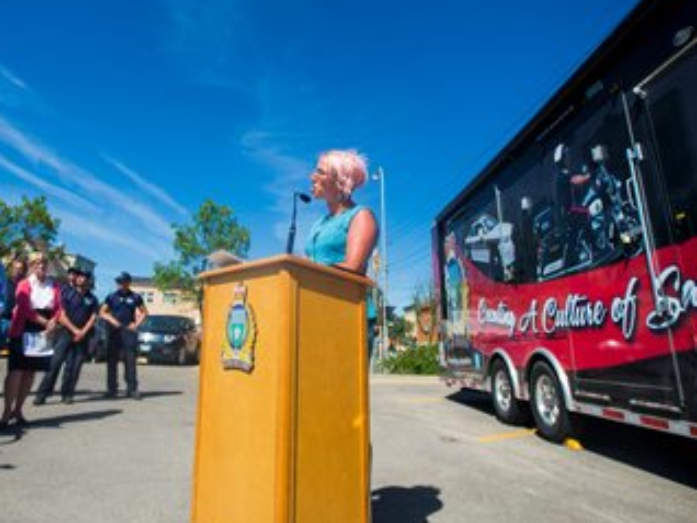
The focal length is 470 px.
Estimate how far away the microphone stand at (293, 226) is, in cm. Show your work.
Edges: (301, 191), (292, 254)
True size ≈ 35.4 cm
Size in the image = √((301 − 292)² + (254 − 191)²) = 64 px
Depth = focal length × true size / size in the image = 470 × 35.4 / 64 = 260.0 cm
